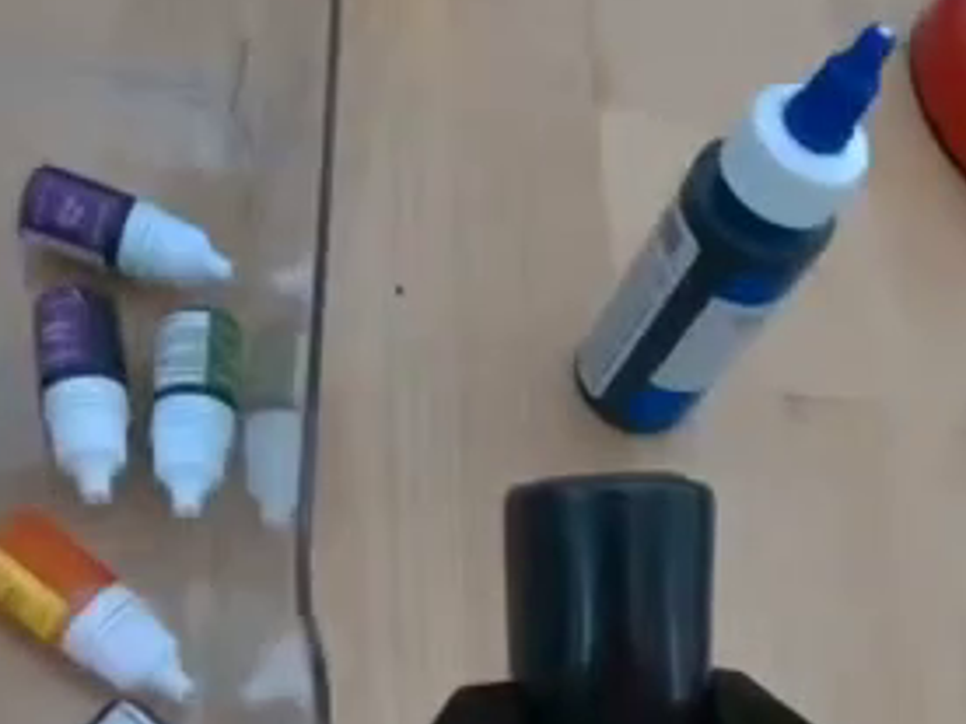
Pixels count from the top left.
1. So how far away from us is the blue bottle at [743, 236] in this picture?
24.2 centimeters.
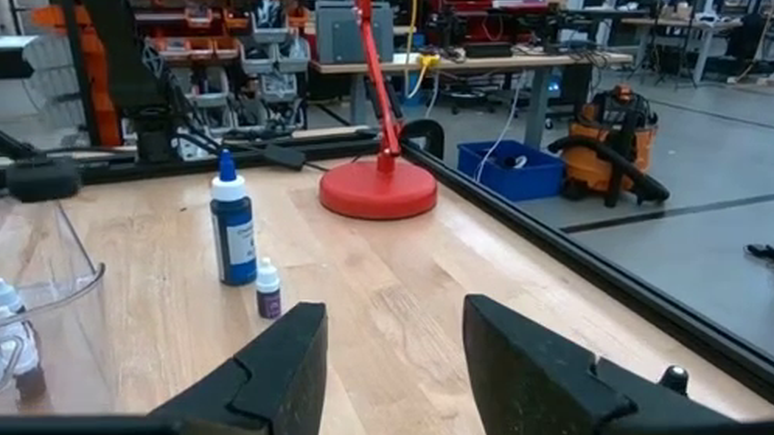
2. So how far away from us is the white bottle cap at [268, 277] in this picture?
40.4 centimeters.
